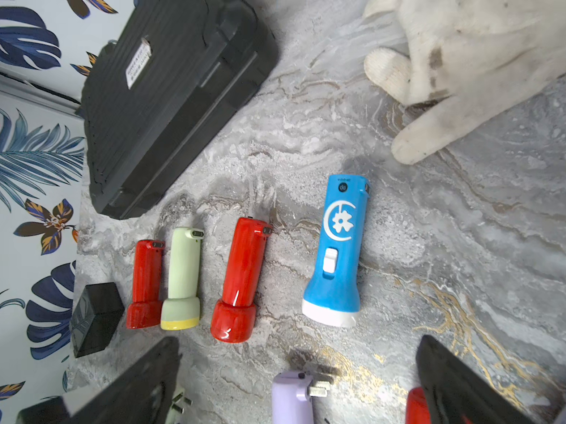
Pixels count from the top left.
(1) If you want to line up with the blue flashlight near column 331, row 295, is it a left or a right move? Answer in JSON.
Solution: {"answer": "right"}
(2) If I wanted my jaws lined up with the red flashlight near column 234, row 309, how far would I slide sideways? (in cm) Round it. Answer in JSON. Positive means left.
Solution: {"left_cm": 7}
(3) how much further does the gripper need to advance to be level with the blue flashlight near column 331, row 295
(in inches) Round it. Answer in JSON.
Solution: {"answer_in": 3}
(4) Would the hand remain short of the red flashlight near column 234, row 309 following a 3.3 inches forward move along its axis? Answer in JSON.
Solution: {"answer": true}
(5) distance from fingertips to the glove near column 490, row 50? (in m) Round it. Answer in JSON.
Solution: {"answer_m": 0.22}
